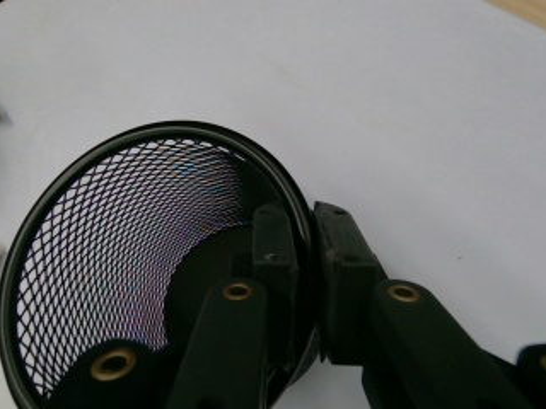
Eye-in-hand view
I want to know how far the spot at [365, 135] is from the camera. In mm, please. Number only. 243
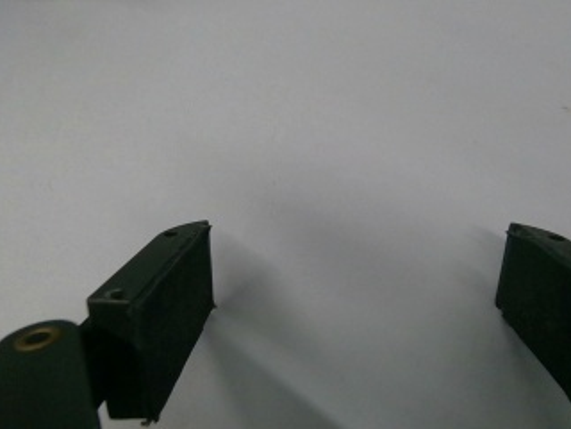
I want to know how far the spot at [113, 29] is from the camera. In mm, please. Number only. 175
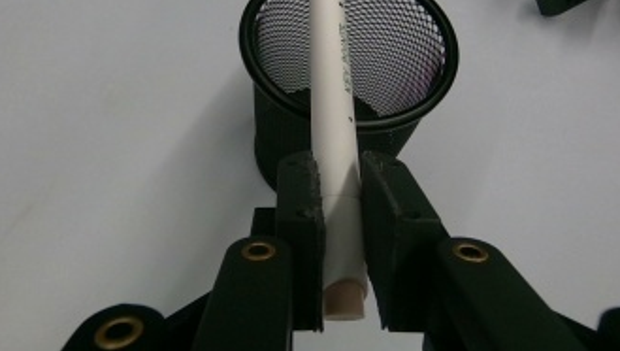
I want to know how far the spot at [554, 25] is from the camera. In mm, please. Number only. 318
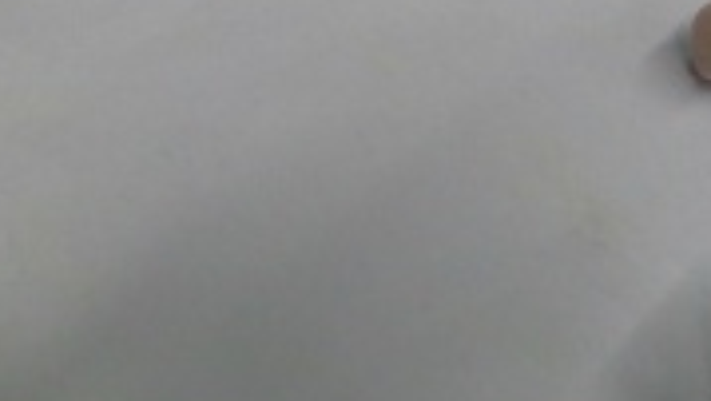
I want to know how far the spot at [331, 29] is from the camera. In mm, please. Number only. 128
